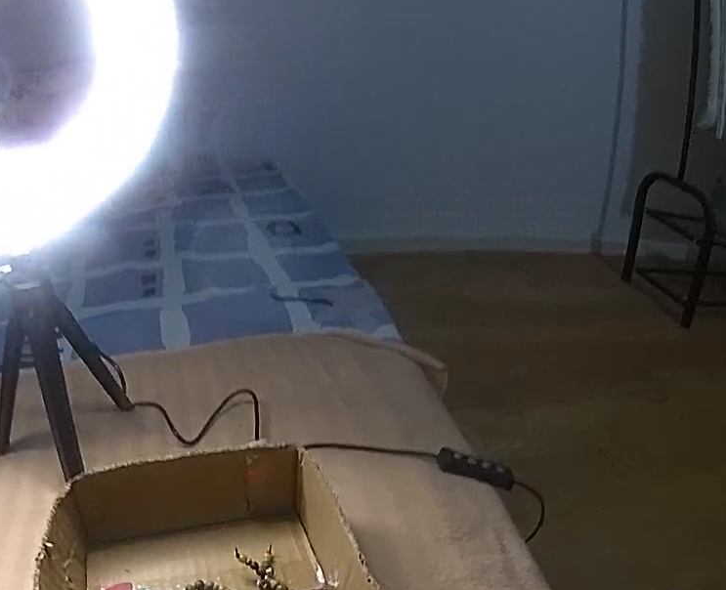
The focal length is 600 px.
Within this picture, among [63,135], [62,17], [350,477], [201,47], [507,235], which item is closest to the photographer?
[62,17]

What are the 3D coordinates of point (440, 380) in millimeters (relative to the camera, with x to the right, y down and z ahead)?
(85, 90, 648)

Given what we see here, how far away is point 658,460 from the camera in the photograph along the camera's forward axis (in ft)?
3.400

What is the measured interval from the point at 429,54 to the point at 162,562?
1.646 m

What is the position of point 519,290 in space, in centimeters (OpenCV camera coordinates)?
(45.3, -2.8, 171.2)

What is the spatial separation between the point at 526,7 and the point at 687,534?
1.519 metres

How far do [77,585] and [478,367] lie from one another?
1074 millimetres

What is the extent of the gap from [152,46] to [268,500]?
12.29 inches

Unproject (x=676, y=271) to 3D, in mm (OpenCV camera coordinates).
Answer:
(1161, -152, 2017)

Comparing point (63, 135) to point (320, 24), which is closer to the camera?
point (63, 135)

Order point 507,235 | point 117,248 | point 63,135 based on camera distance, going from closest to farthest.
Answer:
point 63,135 → point 117,248 → point 507,235

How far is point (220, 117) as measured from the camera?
160.8 cm

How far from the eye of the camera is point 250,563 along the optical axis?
34.3cm

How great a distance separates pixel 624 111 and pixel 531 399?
1263mm

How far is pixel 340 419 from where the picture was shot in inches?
20.95

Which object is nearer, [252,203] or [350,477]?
[350,477]

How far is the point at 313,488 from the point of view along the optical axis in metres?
0.373

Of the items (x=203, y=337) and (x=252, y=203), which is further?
(x=252, y=203)

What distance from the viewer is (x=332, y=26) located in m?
1.585

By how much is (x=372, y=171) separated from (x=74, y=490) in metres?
1.555

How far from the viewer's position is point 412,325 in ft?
4.757

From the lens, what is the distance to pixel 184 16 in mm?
1468

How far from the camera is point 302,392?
565mm
